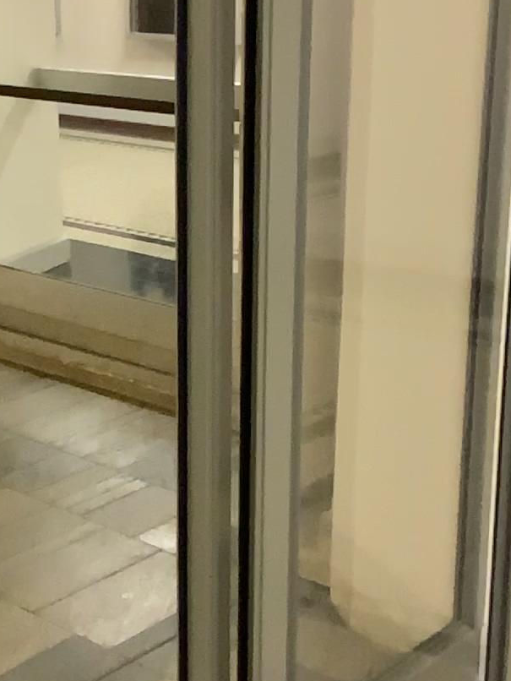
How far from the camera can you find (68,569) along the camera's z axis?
3376 millimetres

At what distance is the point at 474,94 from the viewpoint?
1858 millimetres

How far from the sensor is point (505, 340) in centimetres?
200

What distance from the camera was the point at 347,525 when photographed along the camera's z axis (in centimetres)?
208

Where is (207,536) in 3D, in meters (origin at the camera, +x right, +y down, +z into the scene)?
(-0.07, 0.30, 2.06)

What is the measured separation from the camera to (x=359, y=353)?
78.8 inches

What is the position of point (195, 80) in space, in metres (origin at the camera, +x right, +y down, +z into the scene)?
(-0.08, -0.37, 1.88)

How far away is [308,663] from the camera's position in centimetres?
215

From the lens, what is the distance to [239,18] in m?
1.84

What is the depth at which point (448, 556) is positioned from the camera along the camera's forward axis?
2.11 metres

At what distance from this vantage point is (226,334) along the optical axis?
1973 millimetres
